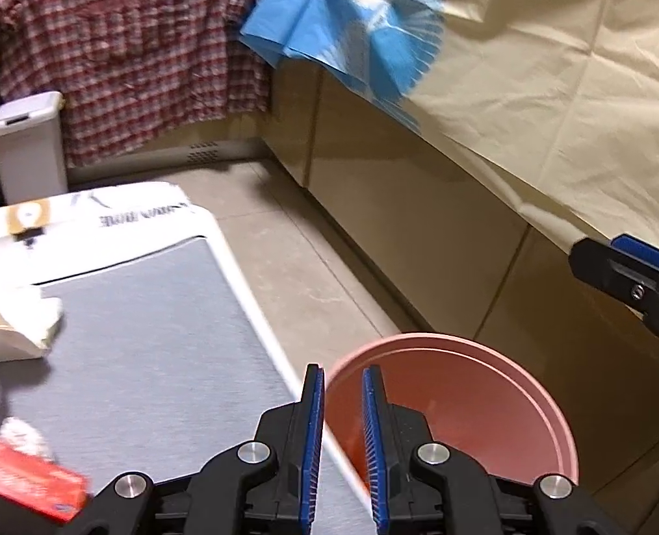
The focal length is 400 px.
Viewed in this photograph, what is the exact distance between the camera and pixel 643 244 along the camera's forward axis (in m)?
0.155

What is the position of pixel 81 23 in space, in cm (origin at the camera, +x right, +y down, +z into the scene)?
(-65.6, -64.1, 75.4)

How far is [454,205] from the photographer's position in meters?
0.558

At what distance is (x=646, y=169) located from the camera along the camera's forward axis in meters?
0.254

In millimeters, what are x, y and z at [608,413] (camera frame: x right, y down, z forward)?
(326, 171, 362)

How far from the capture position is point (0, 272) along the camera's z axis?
0.323 m

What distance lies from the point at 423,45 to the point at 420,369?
397 millimetres

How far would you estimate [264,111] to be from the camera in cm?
113.6

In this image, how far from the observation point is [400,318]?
32.31 inches

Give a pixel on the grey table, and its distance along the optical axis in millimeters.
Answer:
(162, 347), 291 millimeters

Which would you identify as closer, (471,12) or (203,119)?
(471,12)

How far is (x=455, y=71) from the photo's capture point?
1.383 ft

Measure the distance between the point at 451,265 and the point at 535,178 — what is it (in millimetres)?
249

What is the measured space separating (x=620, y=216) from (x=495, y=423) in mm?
254

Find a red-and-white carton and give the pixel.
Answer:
(13, 467)

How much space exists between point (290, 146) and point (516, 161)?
76.3 cm

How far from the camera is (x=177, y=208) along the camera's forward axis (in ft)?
1.447

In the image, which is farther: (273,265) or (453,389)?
(273,265)

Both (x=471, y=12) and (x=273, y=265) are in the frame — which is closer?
(x=471, y=12)
